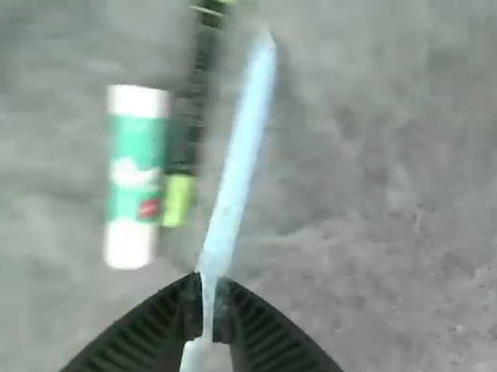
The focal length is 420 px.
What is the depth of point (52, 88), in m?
0.186
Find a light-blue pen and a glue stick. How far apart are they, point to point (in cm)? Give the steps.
Light-blue pen: pixel (241, 162), depth ≈ 19.4 cm
Glue stick: pixel (137, 106), depth ≈ 17.6 cm
Difference across the image ≈ 4.8 cm
Depth difference = 19.4 - 17.6 = 1.8 cm
Straight-line distance = sqrt(difference across the image^2 + depth difference^2) = sqrt(4.8^2 + 1.8^2) = 5.1 cm
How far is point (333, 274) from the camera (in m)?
0.218
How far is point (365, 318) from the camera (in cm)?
22.6
